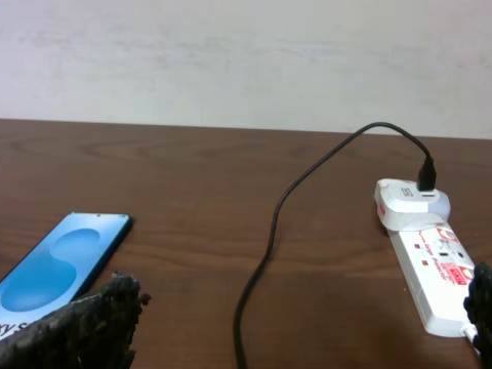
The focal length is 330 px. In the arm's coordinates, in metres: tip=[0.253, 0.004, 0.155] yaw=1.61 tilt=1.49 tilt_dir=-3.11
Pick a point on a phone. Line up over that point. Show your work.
Phone: pixel (52, 277)
Going straight down, the gripper lands: below the picture
Gap right in the picture ≈ -0.209 m
Gap up in the picture ≈ 0.146 m
Picture right, in the arm's axes = (cos(yaw), sin(yaw)) = (cos(1.61), sin(1.61)) = (-0.039, 0.999)
Picture up, in the arm's axes = (-sin(yaw), cos(yaw)) = (-0.999, -0.039)
Move = gap right × picture right + gap up × picture up = -0.209 × (-0.039, 0.999) + 0.146 × (-0.999, -0.039) = (-0.138, -0.214) m
Target = tip + move = (0.253, 0.004) + (-0.138, -0.214) = (0.115, -0.210) m
Distance to move = √((-0.138)² + (-0.214)²) = 0.255 m
Lined up already (within 0.02 m)? 0.255 ≥ 0.02, so no
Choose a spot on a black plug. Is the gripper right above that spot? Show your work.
Black plug: pixel (427, 172)
Going straight down, the gripper lands: below the picture
Gap right in the picture ≈ 0.136 m
Gap up in the picture ≈ 0.232 m
Picture right, in the arm's axes = (cos(yaw), sin(yaw)) = (cos(1.61), sin(1.61)) = (-0.039, 0.999)
Picture up, in the arm's axes = (-sin(yaw), cos(yaw)) = (-0.999, -0.039)
Move = gap right × picture right + gap up × picture up = 0.136 × (-0.039, 0.999) + 0.232 × (-0.999, -0.039) = (-0.237, 0.127) m
Target = tip + move = (0.253, 0.004) + (-0.237, 0.127) = (0.016, 0.131) m
Distance to move = √((-0.237)² + 0.127²) = 0.269 m
Lined up (within 0.02 m)? 0.269 ≥ 0.02, so no
